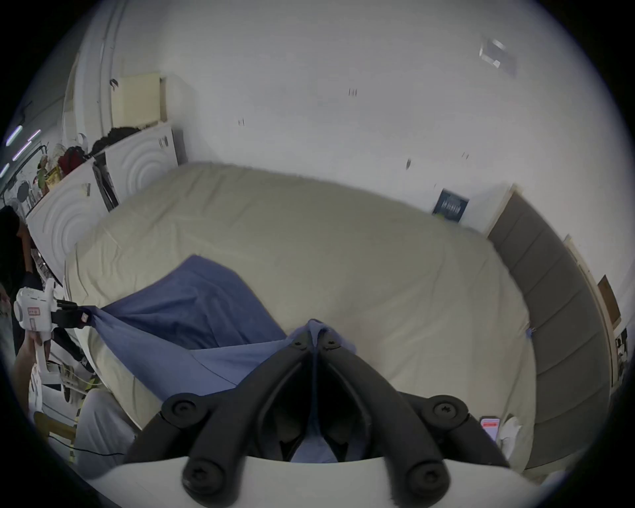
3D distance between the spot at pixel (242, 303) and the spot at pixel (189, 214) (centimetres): 47.2
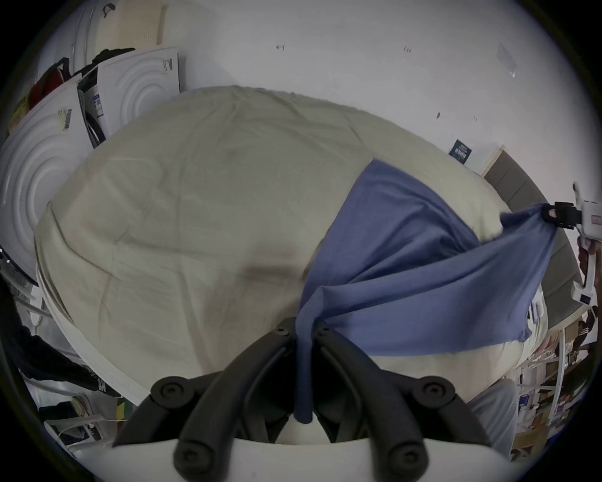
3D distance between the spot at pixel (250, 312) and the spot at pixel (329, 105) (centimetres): 83.3
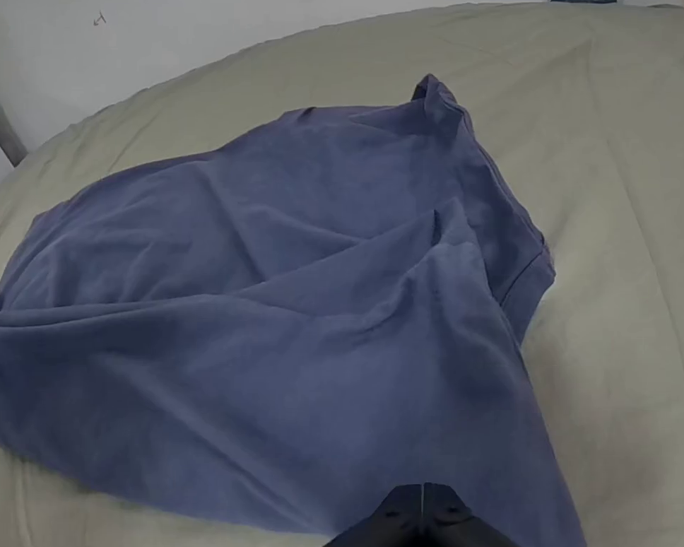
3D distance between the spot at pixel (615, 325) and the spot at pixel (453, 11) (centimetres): 77.0
